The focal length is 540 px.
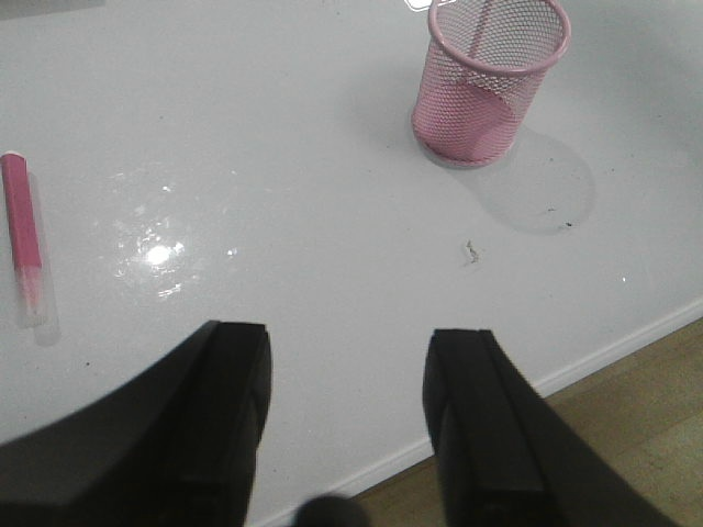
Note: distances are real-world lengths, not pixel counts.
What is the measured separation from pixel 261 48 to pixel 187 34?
65 mm

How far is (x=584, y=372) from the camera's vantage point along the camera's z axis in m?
0.336

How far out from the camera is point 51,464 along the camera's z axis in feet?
0.216

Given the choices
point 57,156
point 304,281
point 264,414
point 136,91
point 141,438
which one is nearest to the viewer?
point 141,438

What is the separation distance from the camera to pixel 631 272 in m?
0.370

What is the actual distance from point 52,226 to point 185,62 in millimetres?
171

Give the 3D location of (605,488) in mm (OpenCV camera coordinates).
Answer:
(33, 32, 70)

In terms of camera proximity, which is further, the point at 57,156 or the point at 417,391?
the point at 57,156

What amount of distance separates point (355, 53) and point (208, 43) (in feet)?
0.407

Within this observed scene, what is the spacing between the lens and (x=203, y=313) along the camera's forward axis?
0.342m

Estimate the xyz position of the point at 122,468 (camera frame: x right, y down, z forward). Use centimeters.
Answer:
(-2.9, 2.9, 6.8)

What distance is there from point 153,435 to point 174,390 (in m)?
0.010

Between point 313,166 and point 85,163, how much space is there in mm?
165

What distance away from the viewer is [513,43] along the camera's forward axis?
1.238 feet

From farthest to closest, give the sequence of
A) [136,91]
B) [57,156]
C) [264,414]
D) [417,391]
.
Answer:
[136,91] → [57,156] → [417,391] → [264,414]

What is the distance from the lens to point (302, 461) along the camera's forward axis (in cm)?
30.4

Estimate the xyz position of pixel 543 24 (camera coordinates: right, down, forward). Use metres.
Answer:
(0.124, -0.140, 0.354)

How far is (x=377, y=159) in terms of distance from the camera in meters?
0.406

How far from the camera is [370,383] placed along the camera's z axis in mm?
327

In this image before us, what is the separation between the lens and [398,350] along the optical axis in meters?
0.337

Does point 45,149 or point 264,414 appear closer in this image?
point 264,414

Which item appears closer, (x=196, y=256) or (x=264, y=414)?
(x=264, y=414)

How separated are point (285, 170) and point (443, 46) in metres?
0.143
